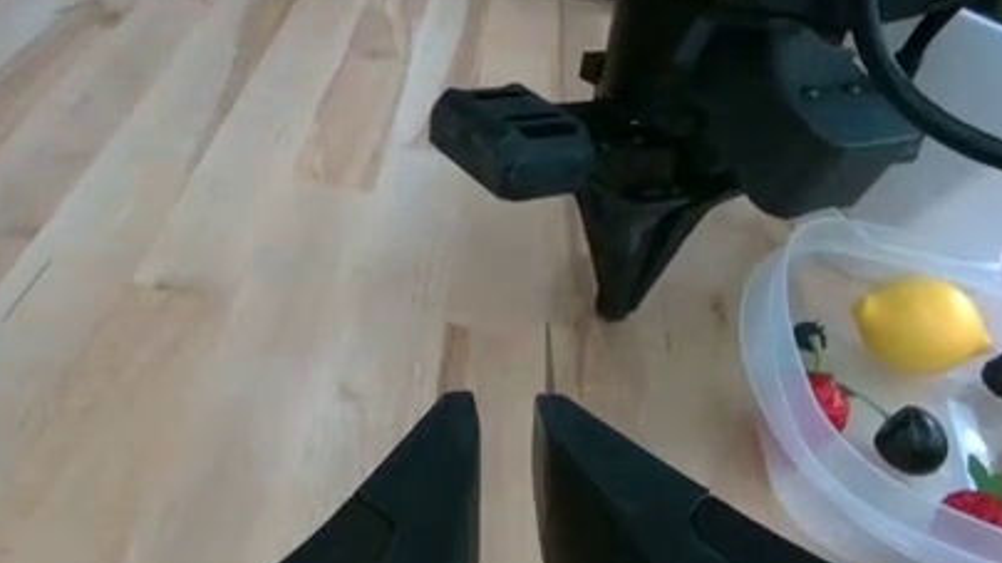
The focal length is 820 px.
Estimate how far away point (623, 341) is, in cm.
35.7
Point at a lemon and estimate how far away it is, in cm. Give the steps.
Location: (916, 316)
Edges: (906, 280), (937, 374)
Apparent span = √((937 − 906)² + (374 − 280)²) = 99 px
Physical span ≈ 4.3 cm
Depth = focal length × physical span ÷ apparent span = 820 × 4.3 ÷ 99 = 35.6 cm
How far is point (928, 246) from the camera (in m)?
0.41
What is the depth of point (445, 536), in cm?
6.7
